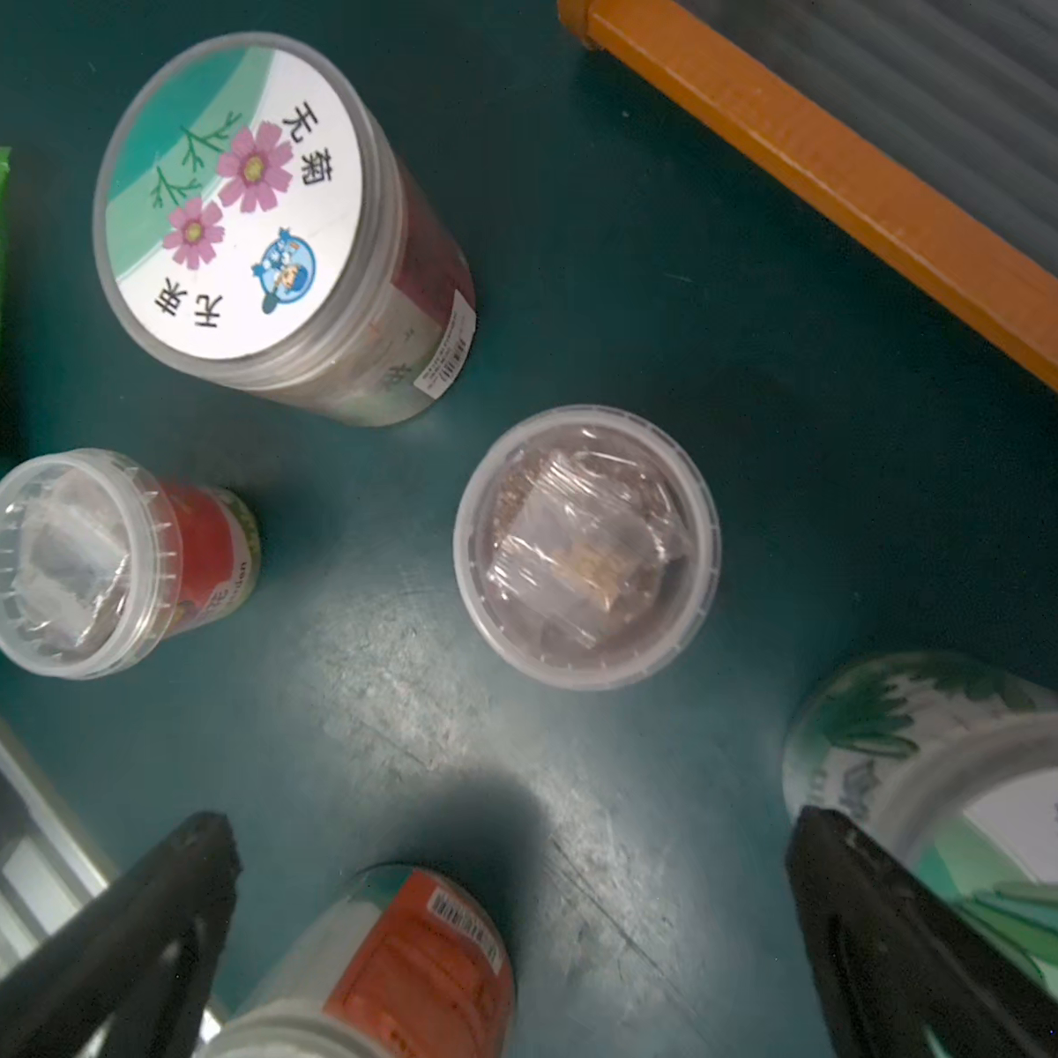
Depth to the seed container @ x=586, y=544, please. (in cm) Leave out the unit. 15.9
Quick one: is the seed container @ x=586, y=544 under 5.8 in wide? yep
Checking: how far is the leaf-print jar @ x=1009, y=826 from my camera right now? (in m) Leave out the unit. 0.113
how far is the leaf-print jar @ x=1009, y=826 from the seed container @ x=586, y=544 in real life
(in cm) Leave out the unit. 10.0
